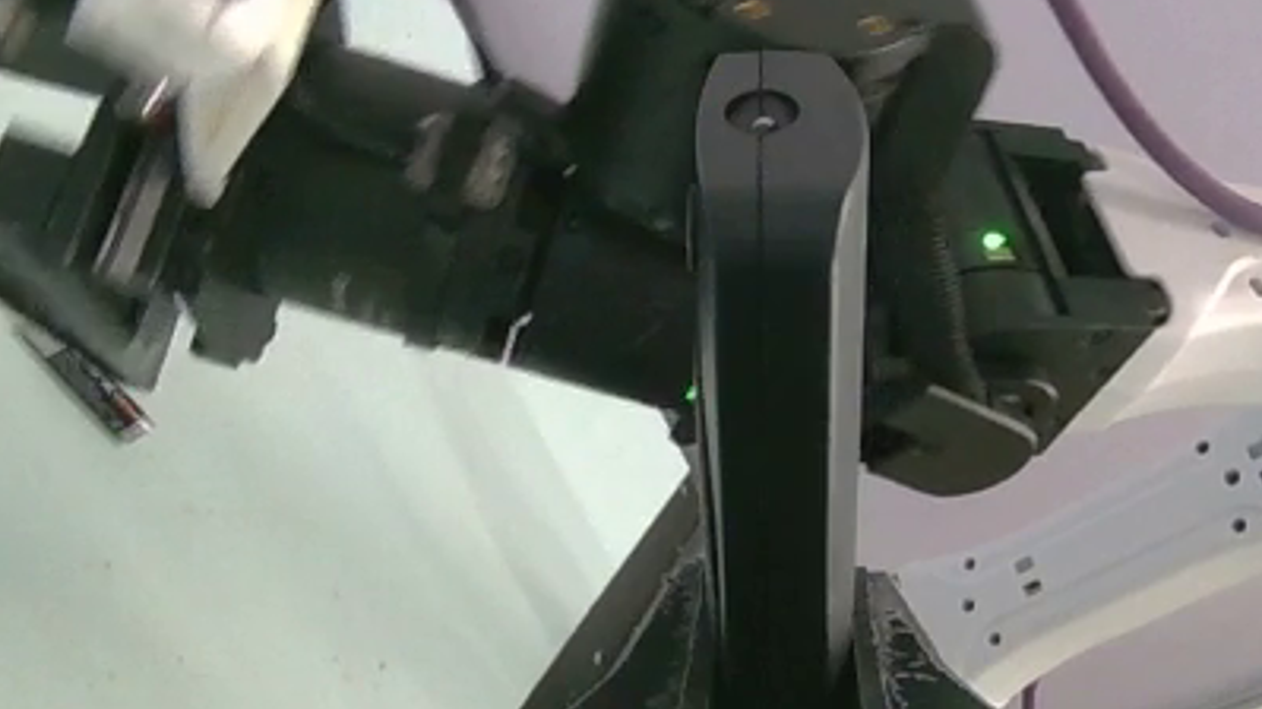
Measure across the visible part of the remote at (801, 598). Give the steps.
Actual size ≈ 1.2 cm
Opposite edges: (712, 595), (851, 600)
Apparent size = sqrt((851 - 712)^2 + (600 - 595)^2) = 139 px
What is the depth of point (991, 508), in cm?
87.3
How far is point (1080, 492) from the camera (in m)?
0.859
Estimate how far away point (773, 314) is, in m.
0.090
